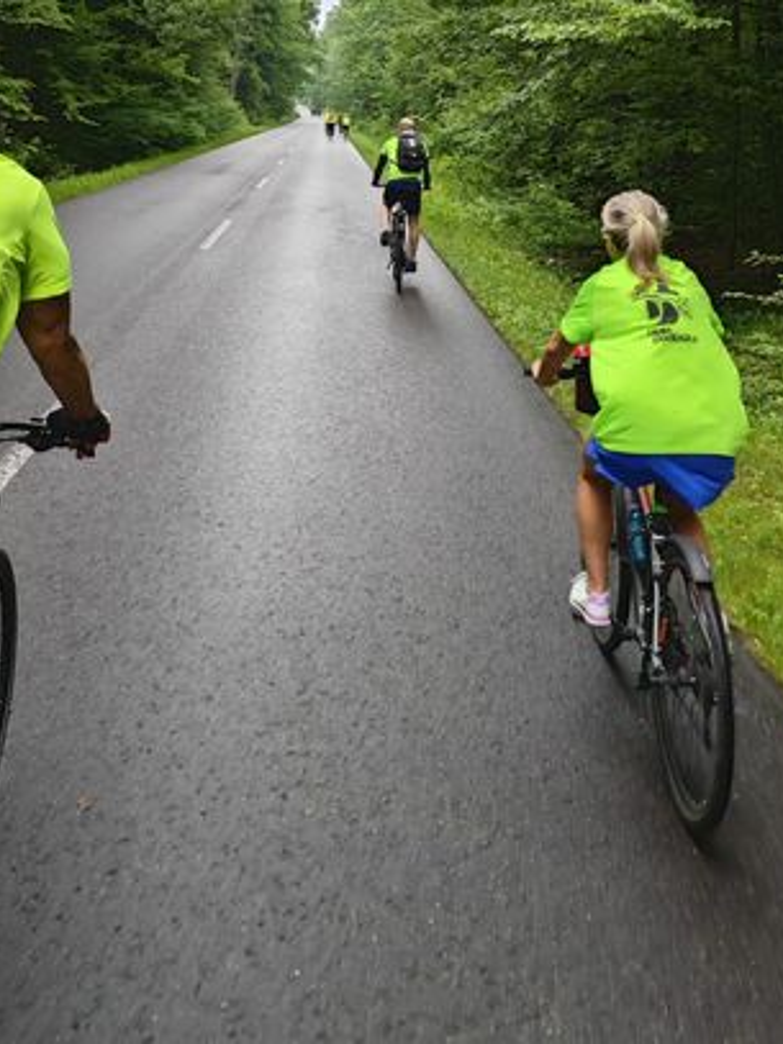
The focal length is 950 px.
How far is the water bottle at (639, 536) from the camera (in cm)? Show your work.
Opposite edges: (633, 504), (641, 567)
Physical span ≈ 23.7 cm
Span in the image = √((641 - 633)² + (567 - 504)²) = 64 px
Distance from the camera = focal length × physical span / span in the image = 950 × 23.7 / 64 = 351.8 cm
